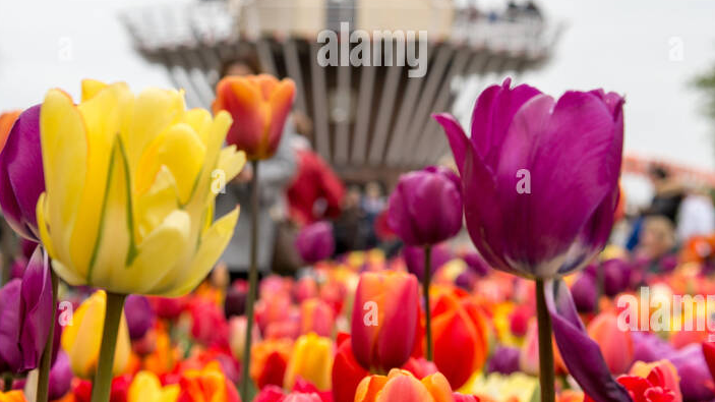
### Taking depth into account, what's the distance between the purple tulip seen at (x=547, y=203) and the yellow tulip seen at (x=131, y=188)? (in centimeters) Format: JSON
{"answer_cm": 15.4}

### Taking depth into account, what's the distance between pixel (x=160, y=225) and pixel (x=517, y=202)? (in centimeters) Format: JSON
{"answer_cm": 13.3}

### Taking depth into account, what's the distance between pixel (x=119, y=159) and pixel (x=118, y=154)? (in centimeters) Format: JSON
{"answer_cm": 0.2}

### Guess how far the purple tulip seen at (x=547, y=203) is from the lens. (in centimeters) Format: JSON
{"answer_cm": 70.7}

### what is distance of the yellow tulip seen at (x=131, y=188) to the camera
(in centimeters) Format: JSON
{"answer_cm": 70.2}

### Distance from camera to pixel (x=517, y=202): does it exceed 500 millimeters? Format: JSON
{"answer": true}

